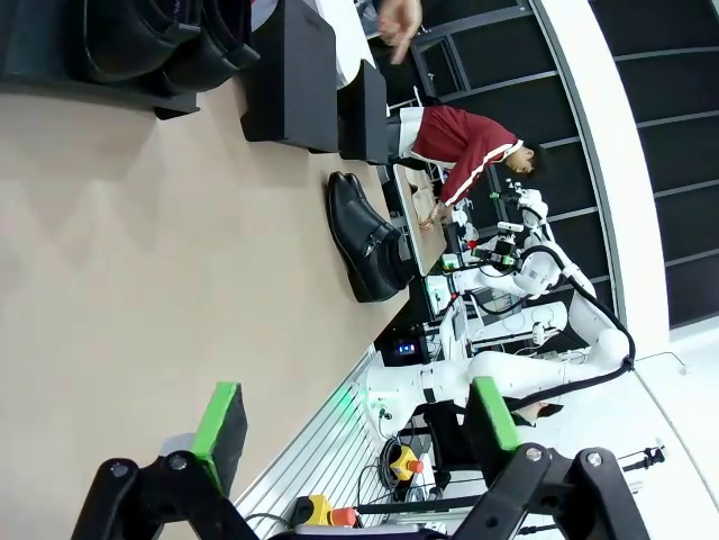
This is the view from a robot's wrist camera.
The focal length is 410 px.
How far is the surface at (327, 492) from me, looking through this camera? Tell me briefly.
I'd say 783 mm.
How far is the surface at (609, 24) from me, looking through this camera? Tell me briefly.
I'd say 3484 mm.
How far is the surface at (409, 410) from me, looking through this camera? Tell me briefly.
I'd say 1065 mm.
